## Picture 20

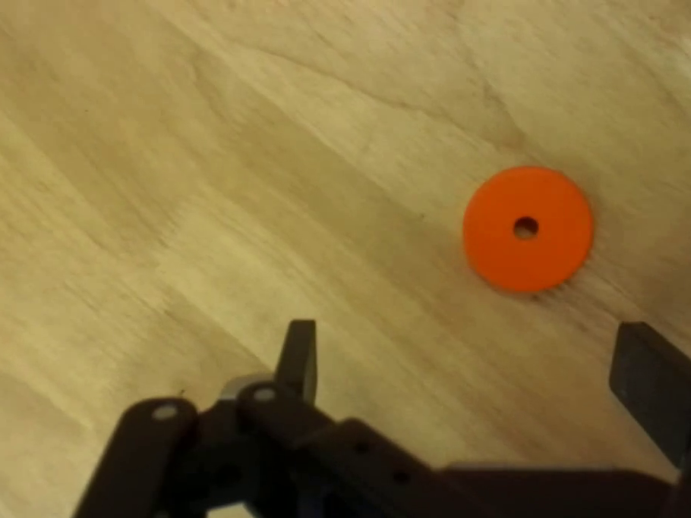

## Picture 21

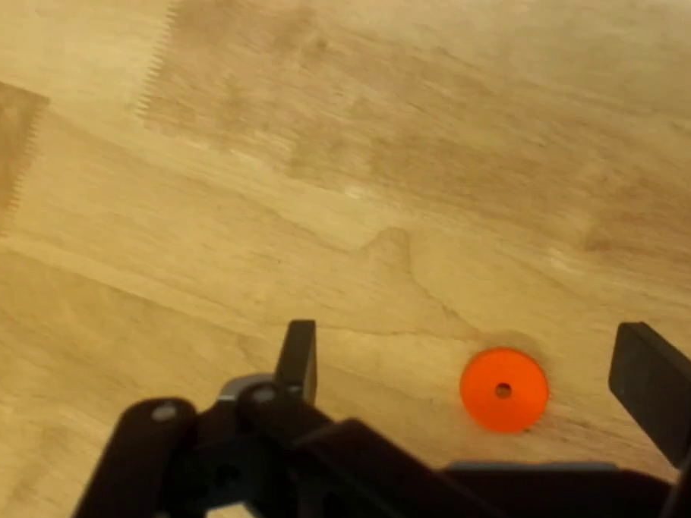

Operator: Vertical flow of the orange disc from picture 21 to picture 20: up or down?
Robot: Up
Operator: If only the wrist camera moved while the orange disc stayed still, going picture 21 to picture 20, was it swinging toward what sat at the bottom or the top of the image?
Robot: The bottom
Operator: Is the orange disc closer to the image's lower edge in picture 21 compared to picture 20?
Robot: Yes
